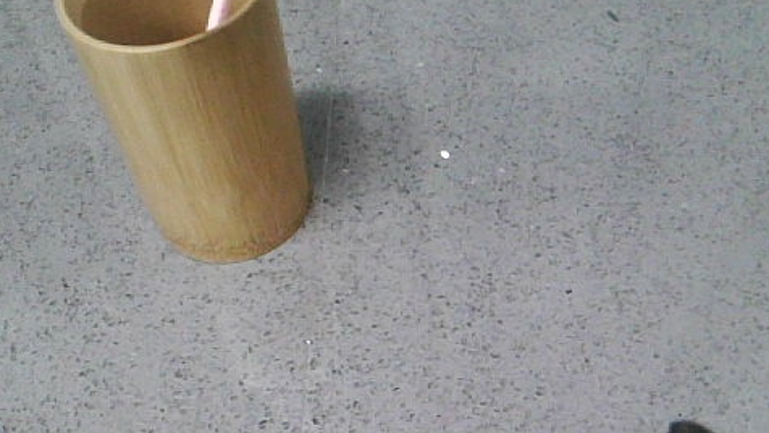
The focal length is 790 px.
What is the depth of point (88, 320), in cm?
36.9
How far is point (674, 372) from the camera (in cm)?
34.5
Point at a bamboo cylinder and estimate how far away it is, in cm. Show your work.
Pixel: (196, 99)
Endpoints: (104, 108), (290, 74)
Size in the image = √((290 - 104)² + (108 - 74)²) = 189 px
Physical size ≈ 7.5 cm
Depth = focal length × physical size / size in the image = 790 × 7.5 / 189 = 31.3 cm
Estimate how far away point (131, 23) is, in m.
0.336
